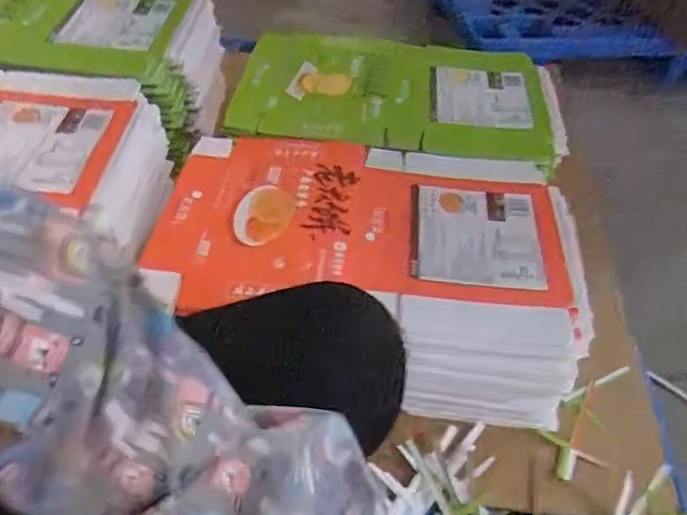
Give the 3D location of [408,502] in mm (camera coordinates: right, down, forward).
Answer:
(65, 245, 572)

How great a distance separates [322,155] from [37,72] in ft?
1.298

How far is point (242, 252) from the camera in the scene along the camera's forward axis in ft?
2.058

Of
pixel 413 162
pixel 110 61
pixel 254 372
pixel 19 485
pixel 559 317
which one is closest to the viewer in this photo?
pixel 19 485

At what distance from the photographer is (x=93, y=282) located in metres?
0.252

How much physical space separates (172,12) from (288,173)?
0.398 m

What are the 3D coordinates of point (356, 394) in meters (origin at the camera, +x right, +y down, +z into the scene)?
(0.011, 0.111, 0.469)

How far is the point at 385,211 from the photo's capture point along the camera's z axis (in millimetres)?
670

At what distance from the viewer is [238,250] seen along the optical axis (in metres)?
0.630

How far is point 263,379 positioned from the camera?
1.529 ft

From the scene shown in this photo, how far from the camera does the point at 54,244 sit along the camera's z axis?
0.243 meters

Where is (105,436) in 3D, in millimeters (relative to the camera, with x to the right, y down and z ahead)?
(-112, 84, 272)

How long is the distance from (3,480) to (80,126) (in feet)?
1.783

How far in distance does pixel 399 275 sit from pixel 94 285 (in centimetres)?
39.8

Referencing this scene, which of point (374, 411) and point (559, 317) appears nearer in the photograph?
point (374, 411)

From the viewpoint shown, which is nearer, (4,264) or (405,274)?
(4,264)

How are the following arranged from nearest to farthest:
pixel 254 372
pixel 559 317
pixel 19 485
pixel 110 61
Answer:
pixel 19 485, pixel 254 372, pixel 559 317, pixel 110 61

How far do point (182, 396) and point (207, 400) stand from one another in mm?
17

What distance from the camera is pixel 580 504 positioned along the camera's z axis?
1.905ft

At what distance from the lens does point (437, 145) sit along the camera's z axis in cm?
82.6

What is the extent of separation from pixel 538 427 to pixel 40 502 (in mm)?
496

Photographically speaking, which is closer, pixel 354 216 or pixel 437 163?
pixel 354 216

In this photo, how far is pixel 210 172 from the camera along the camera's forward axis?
0.728 m
